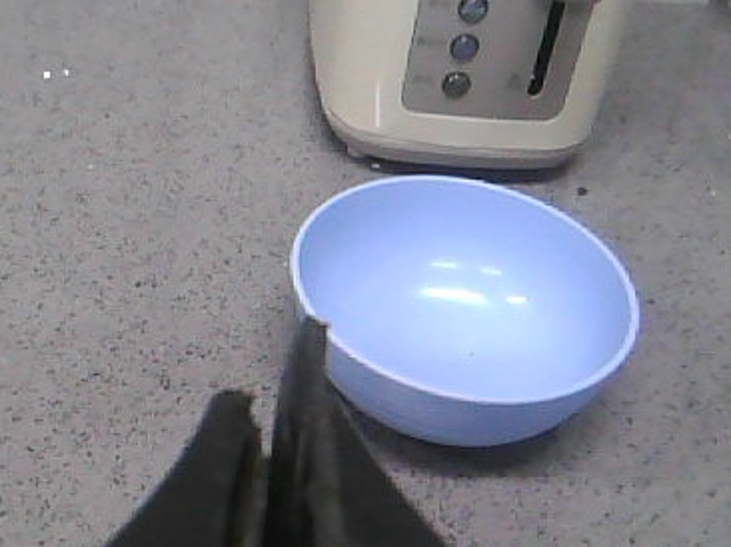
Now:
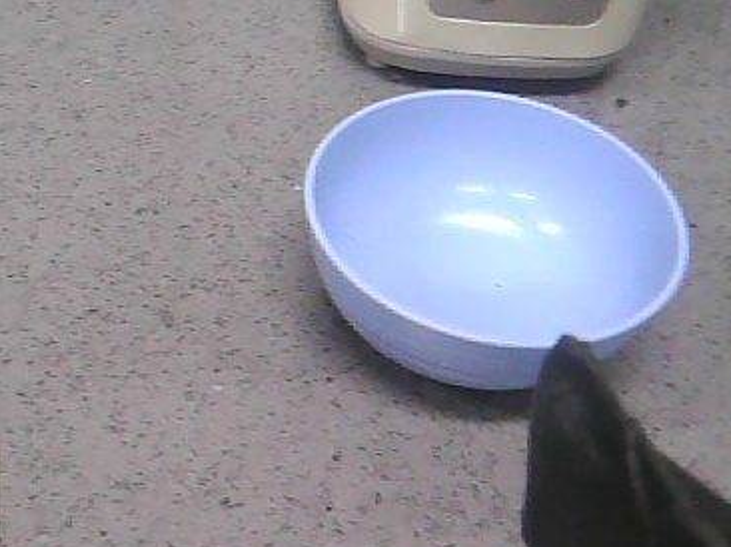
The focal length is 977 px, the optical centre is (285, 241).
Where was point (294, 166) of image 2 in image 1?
[281, 245]
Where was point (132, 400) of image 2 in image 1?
[133, 455]
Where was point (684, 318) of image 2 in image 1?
[642, 384]
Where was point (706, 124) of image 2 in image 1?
[660, 211]
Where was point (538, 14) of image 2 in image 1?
[501, 111]
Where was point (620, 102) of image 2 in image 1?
[581, 191]
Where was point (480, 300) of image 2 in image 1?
[454, 366]
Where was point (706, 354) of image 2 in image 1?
[662, 416]
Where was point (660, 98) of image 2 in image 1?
[617, 188]
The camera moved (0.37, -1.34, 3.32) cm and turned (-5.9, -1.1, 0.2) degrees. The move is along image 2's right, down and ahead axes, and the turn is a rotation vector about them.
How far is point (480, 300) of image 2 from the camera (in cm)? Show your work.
In image 1: (454, 366)
Lens distortion: small
Corrected for the turn = (454, 366) rotated by (5.9, 1.1, -0.2) degrees = (472, 264)
Disparity in y = 264 - 300 = -36 px
Pixels from centre = 264 - 241 = 23 px
Depth = (focal length * move down - pixels from centre * move ahead) / disparity = (977 * (-1.34) - 23 * 3.32) / (-36) = (-1309.18 - 76.36) / (-36) = -1385.54 / (-36) = 38.5 cm
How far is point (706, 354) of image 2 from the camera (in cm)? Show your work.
In image 1: (662, 416)
Lens distortion: small
Corrected for the turn = (662, 416) rotated by (5.9, 1.1, -0.2) degrees = (679, 313)
Disparity in y = 313 - 354 = -41 px
Pixels from centre = 313 - 241 = 72 px
Depth = (focal length * move down - pixels from centre * move ahead) / disparity = (977 * (-1.34) - 72 * 3.32) / (-41) = (-1309.18 - 239.04) / (-41) = -1548.22 / (-41) = 37.8 cm
